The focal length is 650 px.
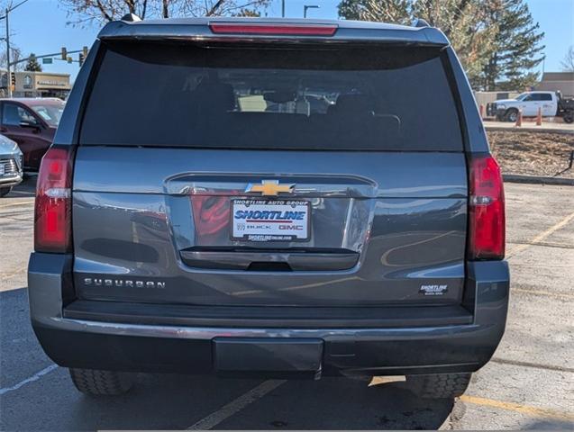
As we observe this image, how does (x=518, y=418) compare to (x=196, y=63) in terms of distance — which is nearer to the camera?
(x=196, y=63)

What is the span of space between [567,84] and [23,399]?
76816 mm

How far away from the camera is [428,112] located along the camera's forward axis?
9.62 ft

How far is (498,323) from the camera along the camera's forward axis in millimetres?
2898

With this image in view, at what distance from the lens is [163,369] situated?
2.86 m

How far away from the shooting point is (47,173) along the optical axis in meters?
2.86

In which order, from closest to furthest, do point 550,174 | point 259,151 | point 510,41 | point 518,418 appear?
point 259,151, point 518,418, point 550,174, point 510,41

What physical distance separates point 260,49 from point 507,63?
263ft

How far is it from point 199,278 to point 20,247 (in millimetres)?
5660

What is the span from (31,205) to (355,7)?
105 ft

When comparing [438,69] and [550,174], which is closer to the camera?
[438,69]

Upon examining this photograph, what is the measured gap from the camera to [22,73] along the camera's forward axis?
79.0 metres

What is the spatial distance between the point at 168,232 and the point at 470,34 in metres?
27.2

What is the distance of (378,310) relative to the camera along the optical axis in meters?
2.83

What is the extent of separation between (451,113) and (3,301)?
4.32 m

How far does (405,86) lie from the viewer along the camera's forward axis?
298 cm

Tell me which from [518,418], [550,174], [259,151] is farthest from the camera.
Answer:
[550,174]

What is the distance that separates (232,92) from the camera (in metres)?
3.07

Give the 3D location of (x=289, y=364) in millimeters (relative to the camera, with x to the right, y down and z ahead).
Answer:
(11, 625, 2750)

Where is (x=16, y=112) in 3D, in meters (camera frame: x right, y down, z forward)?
(-5.83, -2.24, 14.05)

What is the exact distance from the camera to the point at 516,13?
231ft

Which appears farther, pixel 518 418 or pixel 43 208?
pixel 518 418

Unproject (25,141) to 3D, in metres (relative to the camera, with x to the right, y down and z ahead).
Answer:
(-5.50, -1.56, 13.71)
